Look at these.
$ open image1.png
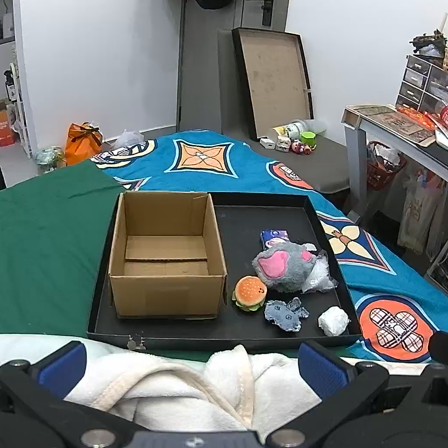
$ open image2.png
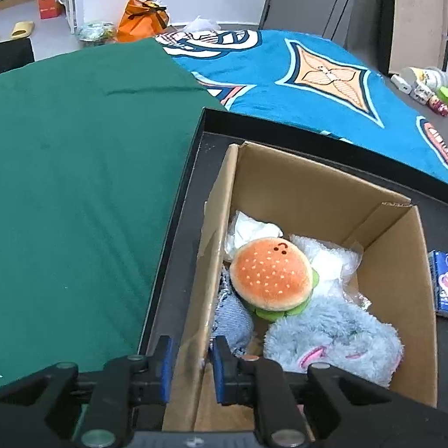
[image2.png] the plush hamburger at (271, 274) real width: 2.2 in.
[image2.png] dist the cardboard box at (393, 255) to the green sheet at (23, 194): 13.0 in.
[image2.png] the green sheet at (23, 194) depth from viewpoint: 11.1 in.
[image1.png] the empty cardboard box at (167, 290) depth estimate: 15.5 in.
